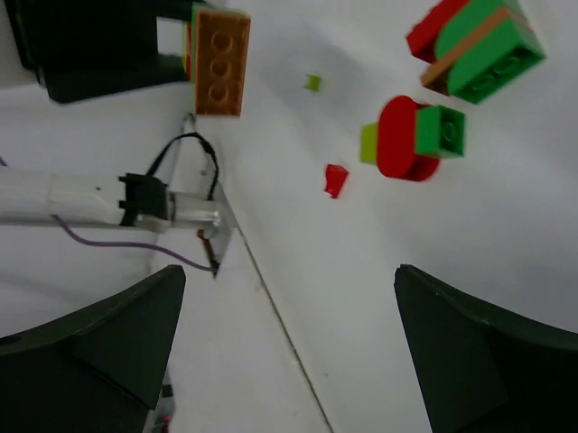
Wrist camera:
| the red-green chunk near (420,135) depth from viewpoint | 9.9 in |
| camera-nearest of the surface at (355,306) and the green-brown-red chunk near (479,45) | the green-brown-red chunk near (479,45) |
| range to the surface at (229,351) | 22.5 in |
| estimated depth of the surface at (545,410) | 2.5 in |
| distance from camera to the surface at (544,197) | 8.3 in |
| farthest of the surface at (451,73) and the surface at (317,257) | the surface at (317,257) |
| estimated depth of the surface at (322,352) | 14.9 in |
| the red-green chunk near (420,135)–the green-brown-red chunk near (479,45) distance | 2.5 in |
